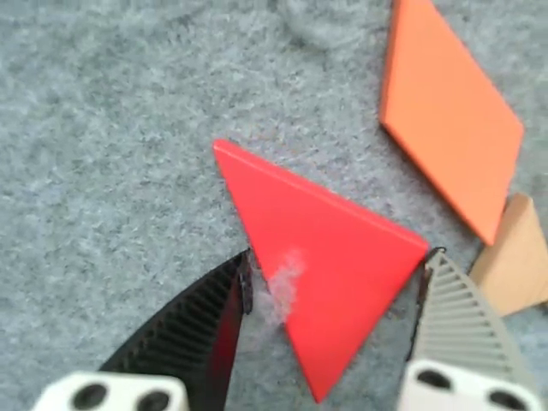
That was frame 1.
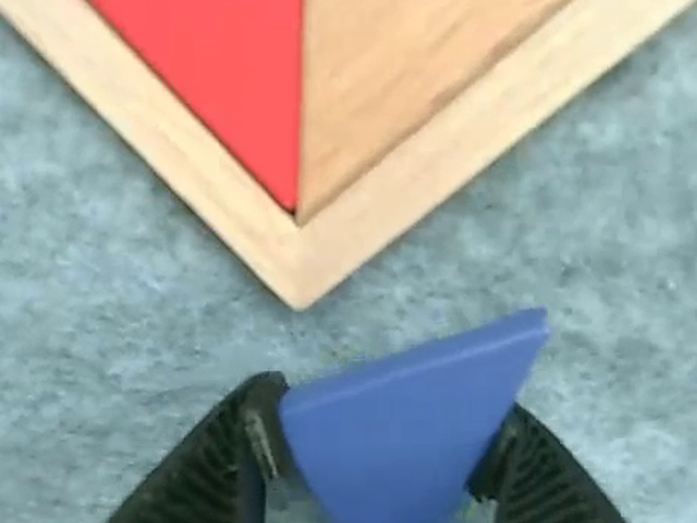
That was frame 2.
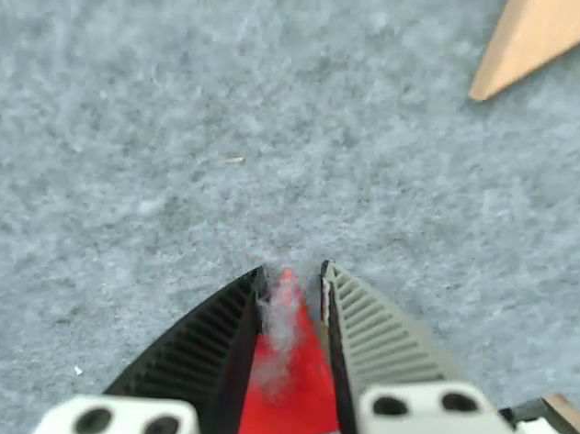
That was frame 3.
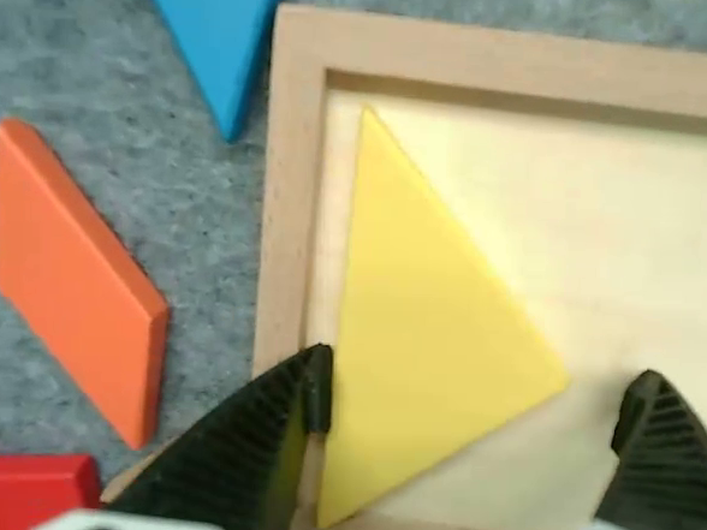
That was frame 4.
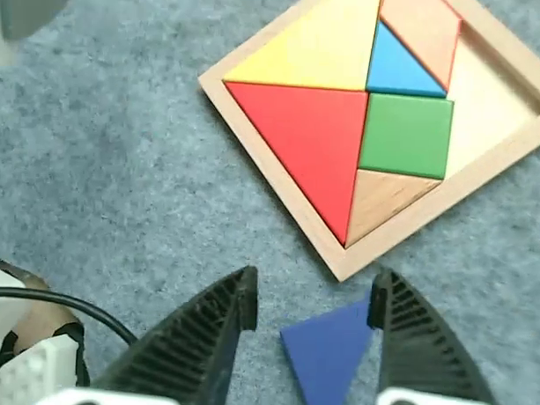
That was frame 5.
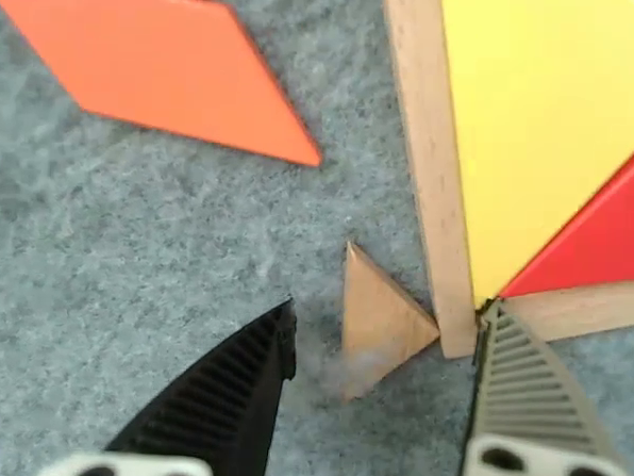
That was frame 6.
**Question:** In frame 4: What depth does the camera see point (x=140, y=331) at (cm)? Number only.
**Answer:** 11.4

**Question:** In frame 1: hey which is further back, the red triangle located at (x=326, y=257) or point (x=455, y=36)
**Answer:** red triangle located at (x=326, y=257)

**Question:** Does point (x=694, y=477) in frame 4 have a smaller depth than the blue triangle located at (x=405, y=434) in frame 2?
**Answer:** Yes.

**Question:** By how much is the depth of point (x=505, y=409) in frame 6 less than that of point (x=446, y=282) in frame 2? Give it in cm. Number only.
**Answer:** 2.4

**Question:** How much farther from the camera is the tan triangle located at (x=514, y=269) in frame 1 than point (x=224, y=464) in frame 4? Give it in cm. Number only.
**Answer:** 2.4

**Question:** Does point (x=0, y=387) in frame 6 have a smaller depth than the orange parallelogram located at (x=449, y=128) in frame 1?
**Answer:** No.

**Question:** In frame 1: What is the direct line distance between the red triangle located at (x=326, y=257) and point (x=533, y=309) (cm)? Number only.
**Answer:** 7.1

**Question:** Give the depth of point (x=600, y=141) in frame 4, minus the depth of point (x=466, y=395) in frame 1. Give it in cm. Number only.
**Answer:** 3.2

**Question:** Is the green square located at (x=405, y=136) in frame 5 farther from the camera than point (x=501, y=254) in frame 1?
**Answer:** Yes.

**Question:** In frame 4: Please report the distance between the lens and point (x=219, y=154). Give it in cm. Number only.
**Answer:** 11.1

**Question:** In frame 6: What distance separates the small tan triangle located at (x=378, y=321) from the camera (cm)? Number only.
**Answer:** 11.5

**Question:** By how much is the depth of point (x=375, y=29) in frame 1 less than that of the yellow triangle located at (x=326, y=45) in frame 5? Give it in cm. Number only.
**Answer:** 8.0

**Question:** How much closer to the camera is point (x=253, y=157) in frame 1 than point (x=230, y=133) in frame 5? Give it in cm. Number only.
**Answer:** 8.4

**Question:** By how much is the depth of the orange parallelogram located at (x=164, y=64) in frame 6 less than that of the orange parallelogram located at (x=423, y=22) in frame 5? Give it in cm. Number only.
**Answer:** 8.3

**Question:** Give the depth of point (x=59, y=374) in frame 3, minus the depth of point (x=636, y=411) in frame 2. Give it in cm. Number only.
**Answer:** 2.4

